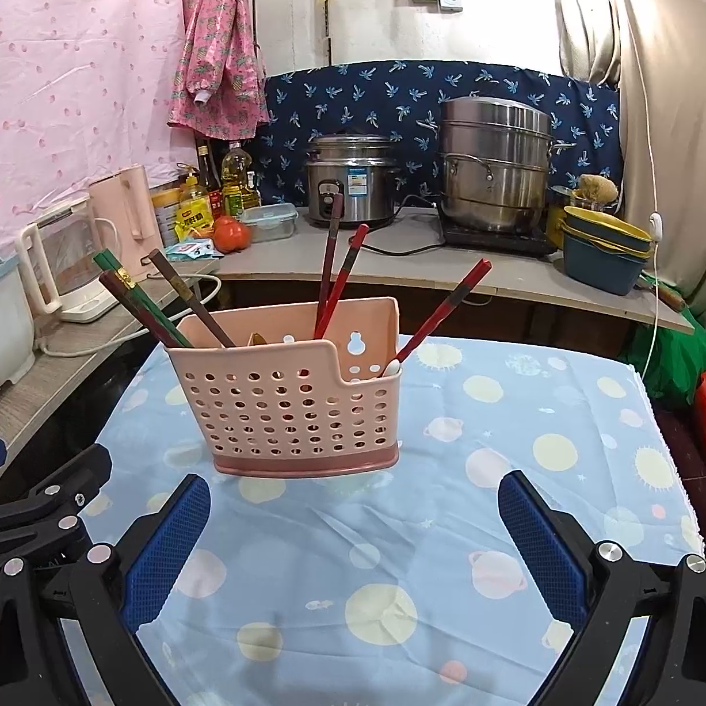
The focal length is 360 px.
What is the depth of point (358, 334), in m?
0.31
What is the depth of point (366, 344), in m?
0.32
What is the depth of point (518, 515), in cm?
8.8
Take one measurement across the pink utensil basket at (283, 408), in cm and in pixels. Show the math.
True span ≈ 15.9 cm
Edges: (280, 304), (294, 477)
Apparent span = √((294 − 280)² + (477 − 304)²) = 174 px
